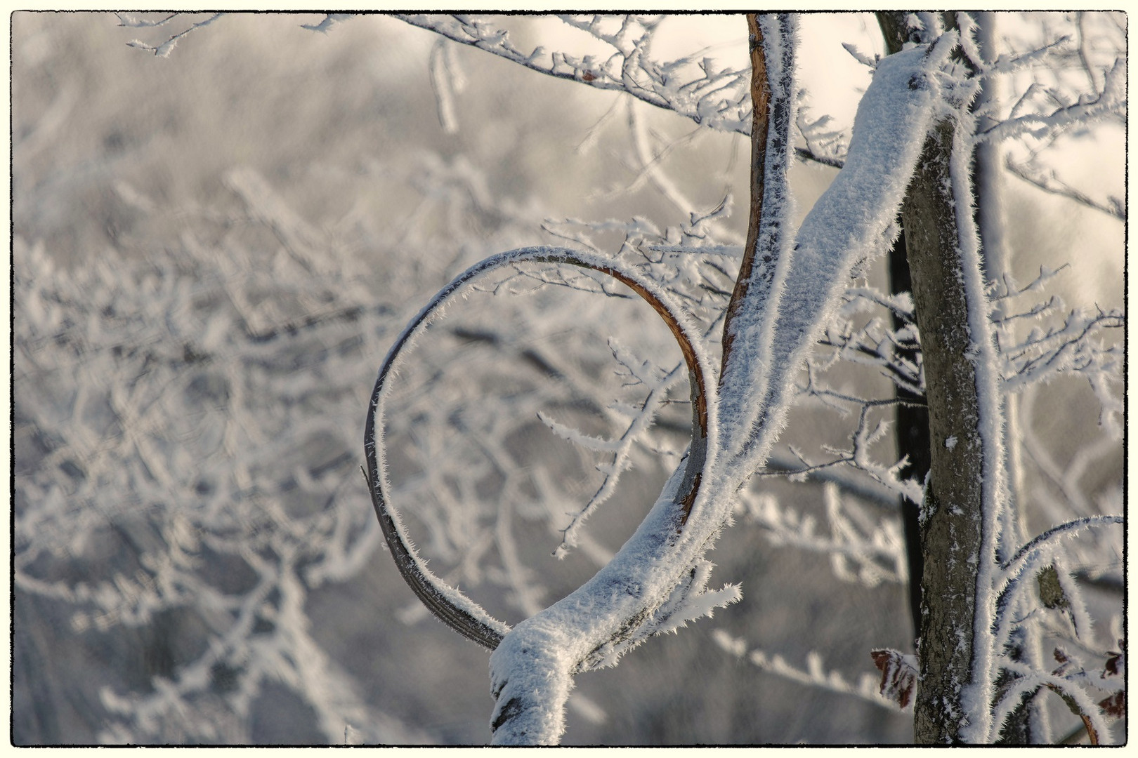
- depth of the frost-covered branch at [616, 68]: 802 millimeters
- the tree trunk at [947, 434] depth estimate: 656 millimeters
- dist the frost-covered branch at [616, 68] to the tree trunk at [947, 434]: 394 millimeters
